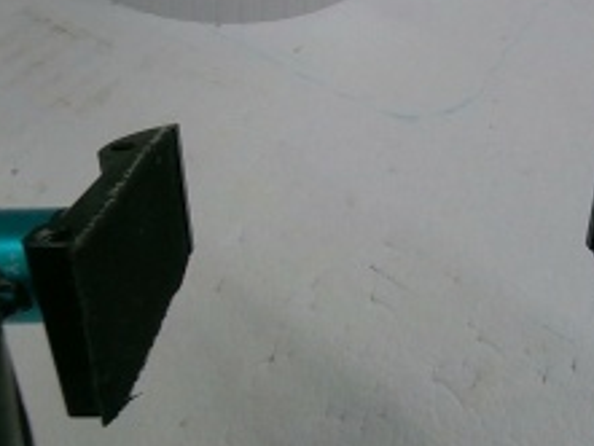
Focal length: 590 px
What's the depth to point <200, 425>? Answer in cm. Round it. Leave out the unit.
16
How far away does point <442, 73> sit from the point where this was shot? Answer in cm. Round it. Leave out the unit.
24
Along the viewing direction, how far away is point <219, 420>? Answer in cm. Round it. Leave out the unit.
16
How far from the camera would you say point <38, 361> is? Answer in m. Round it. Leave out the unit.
0.16
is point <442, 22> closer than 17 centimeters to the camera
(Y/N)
N
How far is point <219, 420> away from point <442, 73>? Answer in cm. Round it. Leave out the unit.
17
